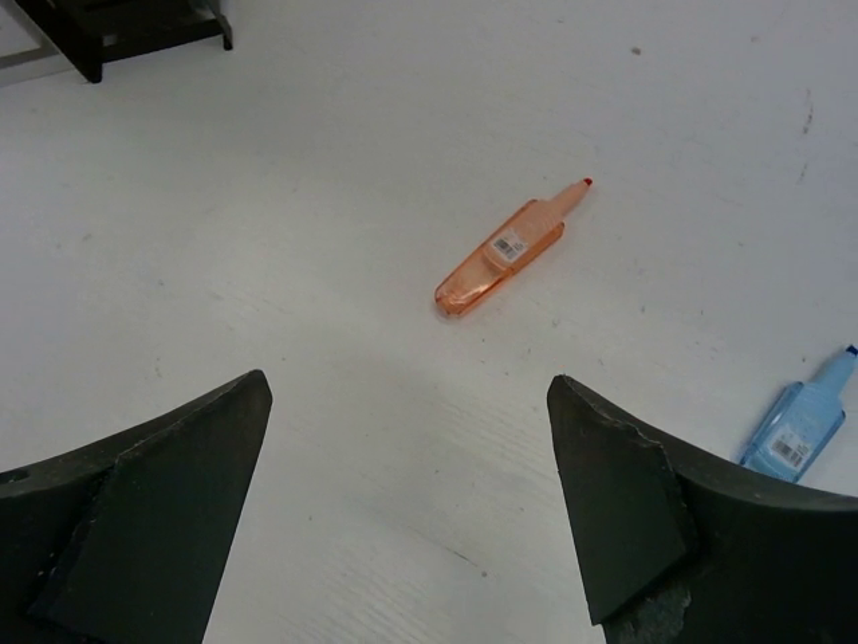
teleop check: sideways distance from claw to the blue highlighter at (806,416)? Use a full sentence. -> Lining my fingers up with the blue highlighter at (806,416) takes a sideways move of 18.4 cm right.
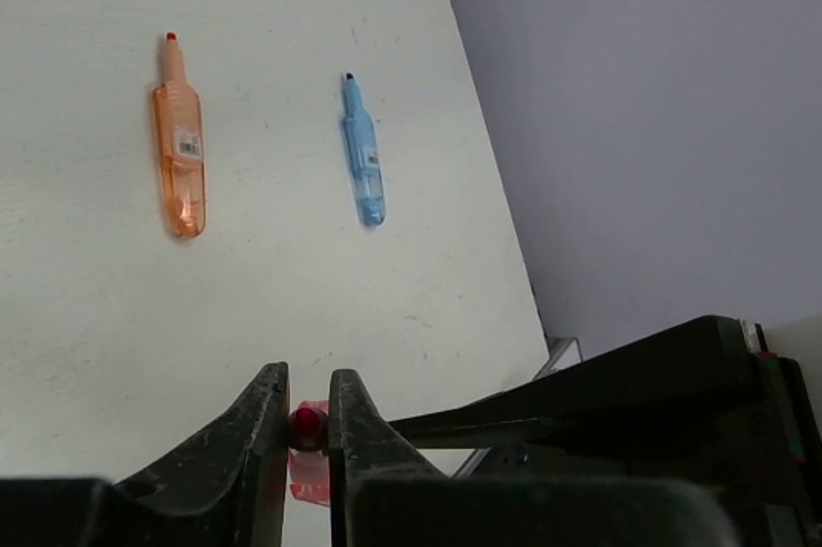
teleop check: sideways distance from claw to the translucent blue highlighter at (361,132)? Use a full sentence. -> Lining my fingers up with the translucent blue highlighter at (361,132) takes a sideways move of 2.4 cm right.
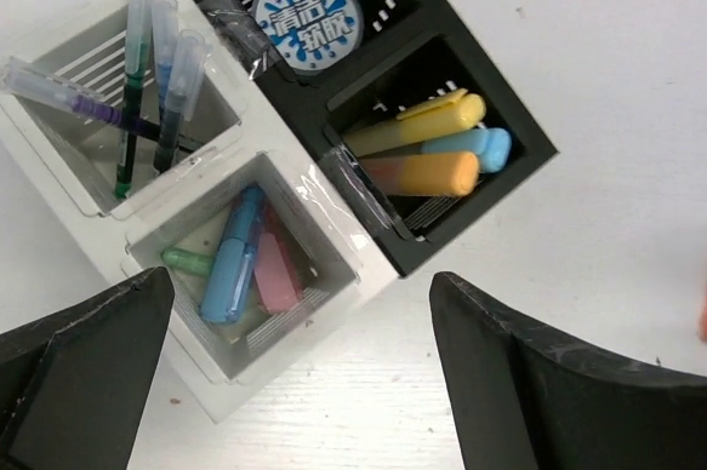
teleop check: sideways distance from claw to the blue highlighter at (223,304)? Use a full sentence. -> Lining my fingers up with the blue highlighter at (223,304) takes a sideways move of 4.7 cm left.
